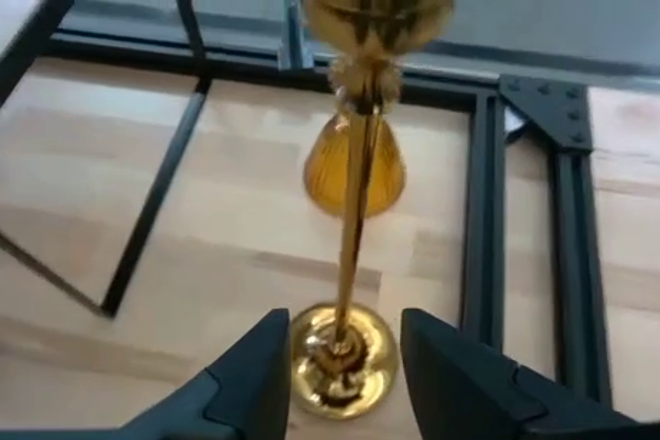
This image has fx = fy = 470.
> Would you say the brass candle stick holder seen at (360, 355) is left or right of the gripper?
right
> What is the distance between the camera and the brass candle stick holder seen at (360, 355)?
approx. 0.250 m
